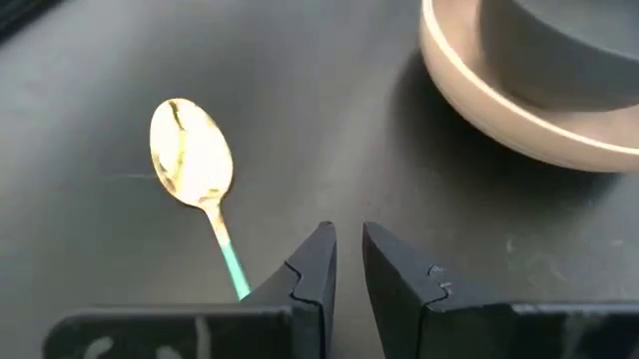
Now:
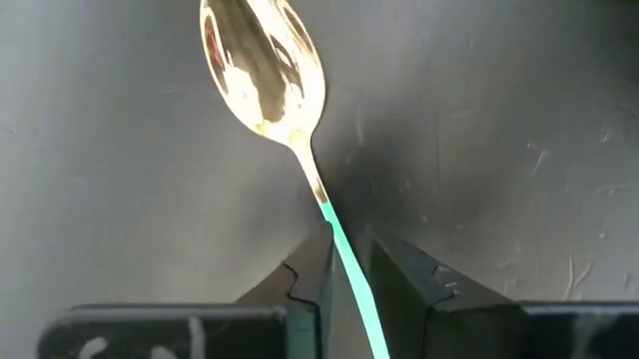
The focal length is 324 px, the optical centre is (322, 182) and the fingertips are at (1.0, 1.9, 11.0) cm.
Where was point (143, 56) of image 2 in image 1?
[95, 157]
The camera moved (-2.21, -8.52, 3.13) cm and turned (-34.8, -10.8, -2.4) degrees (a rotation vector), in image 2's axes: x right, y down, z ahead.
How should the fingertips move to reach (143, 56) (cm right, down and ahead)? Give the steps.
Match in image 1: (95, 157)
Lens distortion: small
Without the rotation = (95, 157) rotated by (34.8, 10.8, 2.4) degrees = (137, -74)
Shift in y = -74 - 56 = -130 px
Pixels from centre = -74 - 182 = -256 px
Depth = (focal length * move down - pixels from centre * move ahead) / shift = (324 * (-8.52) - (-256) * 3.13) / (-130) = (-2760.48 - (-801.28)) / (-130) = -1959.2 / (-130) = 15.1 cm
Right of the camera = (x - centre x) * depth / focal length = (143 - 322) * 15.1 / 324 = -8.3 cm
Down from the camera = (y - centre y) * depth / focal length = (56 - 182) * 15.1 / 324 = -5.9 cm
From the fingertips = (right, down, depth) - fingertips = (-8.3, -5.9, 15.1) - (1.0, 1.9, 11.0) = (-9.3, -7.8, 4.1) cm
Between the fingers? no
